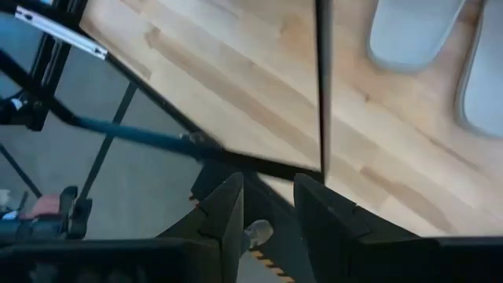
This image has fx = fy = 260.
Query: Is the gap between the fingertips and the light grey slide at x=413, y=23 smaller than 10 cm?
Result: No
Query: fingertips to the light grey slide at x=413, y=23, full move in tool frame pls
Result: 18.6 cm right, 8.1 cm up and 23.9 cm forward
